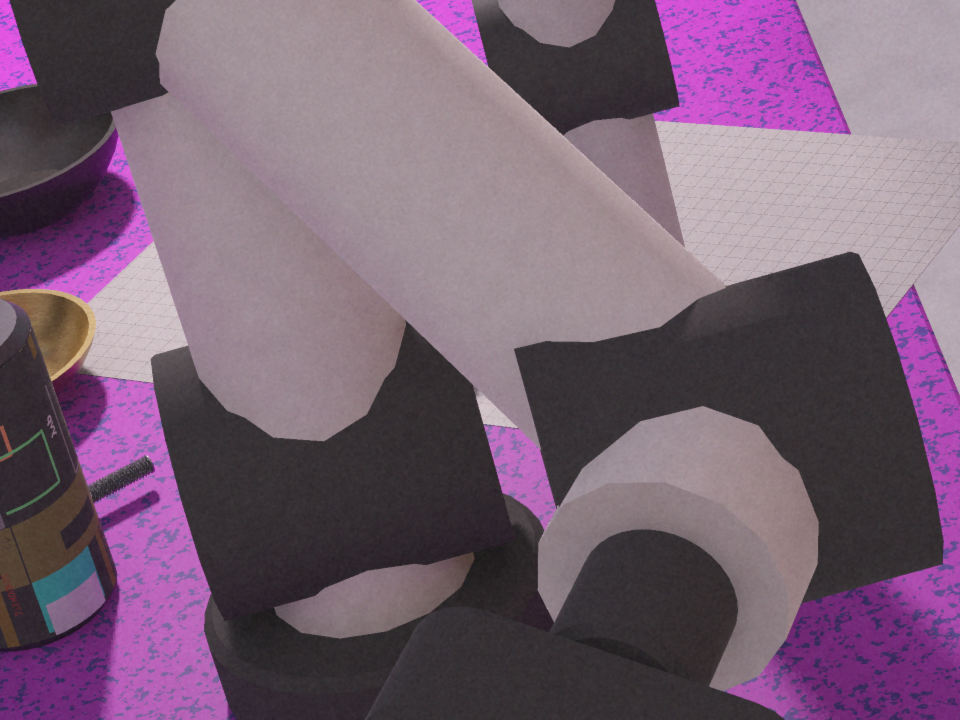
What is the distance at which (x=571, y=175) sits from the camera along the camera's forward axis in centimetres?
112.1

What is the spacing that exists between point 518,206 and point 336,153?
0.198ft

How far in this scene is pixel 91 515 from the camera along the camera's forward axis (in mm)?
1417

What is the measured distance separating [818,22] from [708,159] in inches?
85.11

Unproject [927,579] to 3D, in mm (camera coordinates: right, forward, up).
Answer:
(156, 1321, -77)

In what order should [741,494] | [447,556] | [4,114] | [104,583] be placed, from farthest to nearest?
[4,114], [104,583], [447,556], [741,494]

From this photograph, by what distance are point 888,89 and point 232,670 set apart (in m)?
2.358

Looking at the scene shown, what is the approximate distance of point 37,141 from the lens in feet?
5.758

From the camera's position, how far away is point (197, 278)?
1237 millimetres

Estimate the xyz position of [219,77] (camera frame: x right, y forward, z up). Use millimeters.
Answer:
(-79, 1152, 86)

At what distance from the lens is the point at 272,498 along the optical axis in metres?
1.267

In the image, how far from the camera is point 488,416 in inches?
58.29

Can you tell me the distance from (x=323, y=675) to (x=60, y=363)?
0.333 meters

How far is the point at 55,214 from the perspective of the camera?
168.9 centimetres

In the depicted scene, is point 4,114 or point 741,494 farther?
point 4,114

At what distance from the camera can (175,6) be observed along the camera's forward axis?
115.6cm

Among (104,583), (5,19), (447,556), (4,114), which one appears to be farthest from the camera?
(5,19)

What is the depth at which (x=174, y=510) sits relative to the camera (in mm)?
1477

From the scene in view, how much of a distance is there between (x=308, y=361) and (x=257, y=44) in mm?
143

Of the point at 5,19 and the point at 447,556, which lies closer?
the point at 447,556

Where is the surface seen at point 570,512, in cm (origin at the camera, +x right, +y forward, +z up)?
(2.5, 105.4, -4.3)

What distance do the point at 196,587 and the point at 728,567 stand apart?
41.9cm
